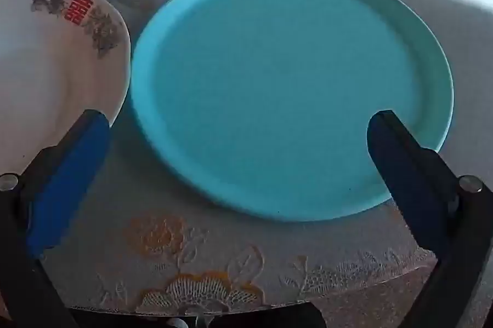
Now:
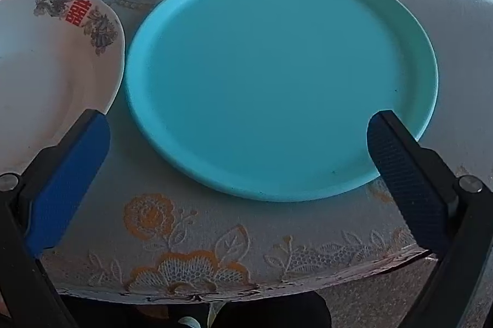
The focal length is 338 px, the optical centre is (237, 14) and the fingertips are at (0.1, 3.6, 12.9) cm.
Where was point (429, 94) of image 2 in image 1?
[445, 109]
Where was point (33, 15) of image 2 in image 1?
[29, 11]
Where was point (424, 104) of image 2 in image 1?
[439, 119]
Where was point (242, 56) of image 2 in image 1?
[252, 64]
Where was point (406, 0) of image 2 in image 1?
[419, 10]
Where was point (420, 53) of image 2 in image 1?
[435, 66]
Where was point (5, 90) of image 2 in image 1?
out of view
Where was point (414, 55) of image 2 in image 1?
[429, 68]
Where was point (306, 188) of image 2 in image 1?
[321, 207]
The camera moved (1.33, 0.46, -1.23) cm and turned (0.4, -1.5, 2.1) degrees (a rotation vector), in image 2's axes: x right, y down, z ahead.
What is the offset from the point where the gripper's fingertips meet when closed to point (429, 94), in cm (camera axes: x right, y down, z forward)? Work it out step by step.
Match in image 1: (445, 109)
Lens distortion: too large to triangulate
Depth by eye ≈ 17.5 cm
Right of the camera ≈ 11.5 cm
Down from the camera ≈ 4.8 cm
From the fingertips = (right, down, depth) - fingertips = (11.5, 4.8, 17.5) - (0.1, 3.6, 12.9) = (11.4, 1.2, 4.6) cm
Between the fingers? no
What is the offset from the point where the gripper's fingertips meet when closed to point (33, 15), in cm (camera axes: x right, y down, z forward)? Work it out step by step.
Match in image 1: (29, 11)
Lens distortion: too large to triangulate
Depth by eye ≈ 23.7 cm
Right of the camera ≈ -16.5 cm
Down from the camera ≈ 0.1 cm
From the fingertips = (right, down, depth) - fingertips = (-16.5, 0.1, 23.7) - (0.1, 3.6, 12.9) = (-16.6, -3.5, 10.8) cm
Between the fingers? no
